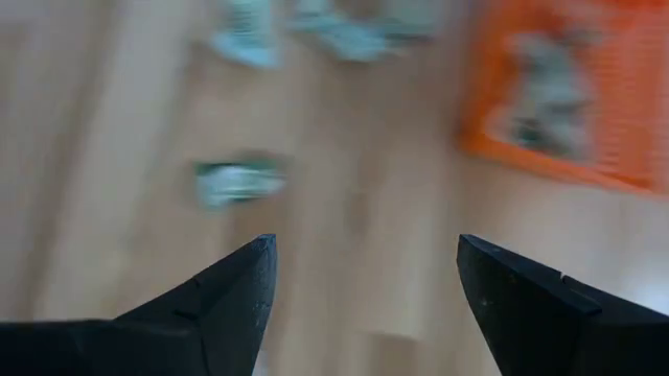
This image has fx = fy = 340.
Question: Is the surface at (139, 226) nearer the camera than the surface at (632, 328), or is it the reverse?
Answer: The surface at (632, 328)

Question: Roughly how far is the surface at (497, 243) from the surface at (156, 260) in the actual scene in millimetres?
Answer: 213 mm

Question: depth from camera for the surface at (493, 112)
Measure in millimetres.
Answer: 234 mm

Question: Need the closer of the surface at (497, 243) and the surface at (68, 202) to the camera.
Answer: The surface at (68, 202)

